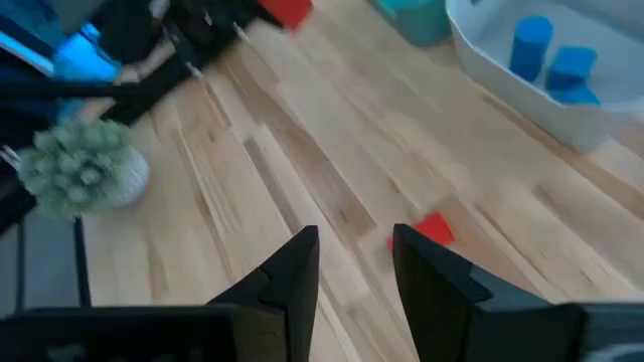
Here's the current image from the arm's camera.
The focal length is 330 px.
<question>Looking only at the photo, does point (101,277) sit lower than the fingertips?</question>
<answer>yes</answer>
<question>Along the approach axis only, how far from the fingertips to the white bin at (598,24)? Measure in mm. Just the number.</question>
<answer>291</answer>
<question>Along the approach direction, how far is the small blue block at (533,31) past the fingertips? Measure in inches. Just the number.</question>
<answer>9.3</answer>
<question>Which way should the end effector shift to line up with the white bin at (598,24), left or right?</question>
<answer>right</answer>
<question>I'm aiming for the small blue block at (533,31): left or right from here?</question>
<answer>right</answer>
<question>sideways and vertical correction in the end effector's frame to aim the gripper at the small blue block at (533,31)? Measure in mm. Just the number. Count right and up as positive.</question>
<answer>181, 81</answer>
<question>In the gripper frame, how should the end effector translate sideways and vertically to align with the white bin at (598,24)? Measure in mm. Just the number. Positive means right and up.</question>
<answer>280, 92</answer>
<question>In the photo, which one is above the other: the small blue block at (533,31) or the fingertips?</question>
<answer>the small blue block at (533,31)</answer>
